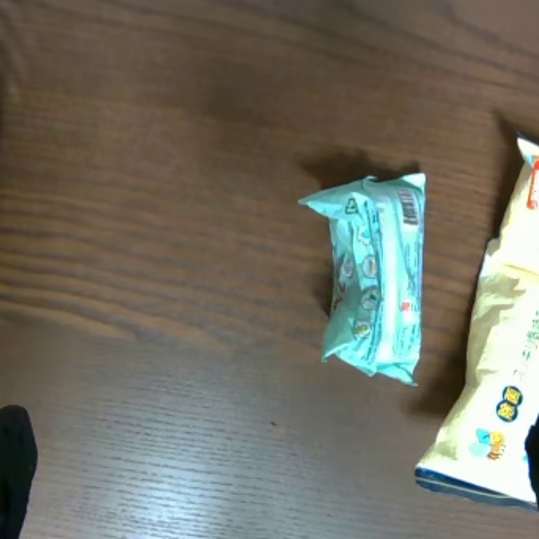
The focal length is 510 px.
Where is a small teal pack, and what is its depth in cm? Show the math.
Position in the image: (372, 208)
Edges: (362, 180), (362, 369)
Size in pixels = 369 − 180 = 189 px
Physical size ≈ 10.6 cm
Distance = focal length × physical size / size in pixels = 510 × 10.6 / 189 = 28.6 cm
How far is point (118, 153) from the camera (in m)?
0.32
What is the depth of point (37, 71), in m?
0.32
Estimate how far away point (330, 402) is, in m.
0.32
